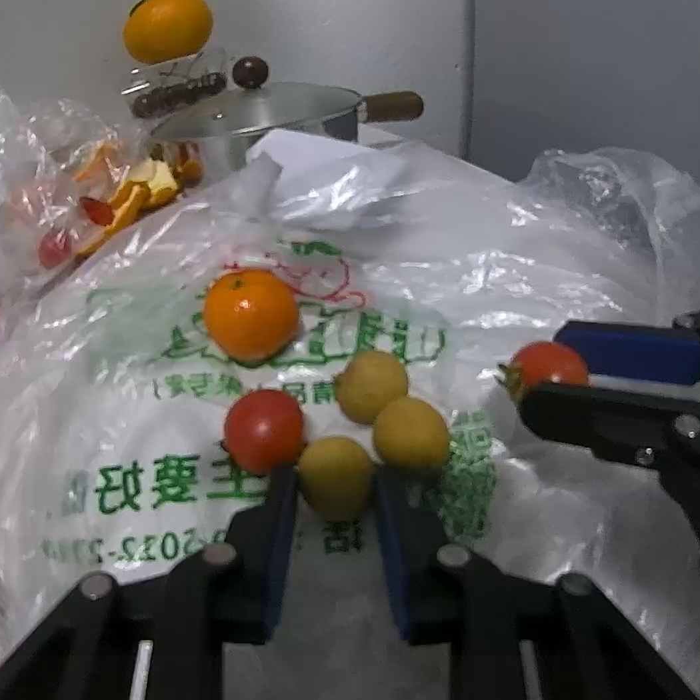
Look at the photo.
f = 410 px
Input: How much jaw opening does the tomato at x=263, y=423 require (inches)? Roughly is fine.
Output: 1 inch
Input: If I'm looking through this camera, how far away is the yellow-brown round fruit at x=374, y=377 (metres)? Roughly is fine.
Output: I'd say 0.14 metres.
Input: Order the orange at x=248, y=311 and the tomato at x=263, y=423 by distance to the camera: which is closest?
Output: The tomato, I think.
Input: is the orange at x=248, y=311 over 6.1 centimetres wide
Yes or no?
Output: No.
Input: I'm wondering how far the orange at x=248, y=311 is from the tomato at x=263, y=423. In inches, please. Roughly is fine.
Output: They're about 2 inches apart.
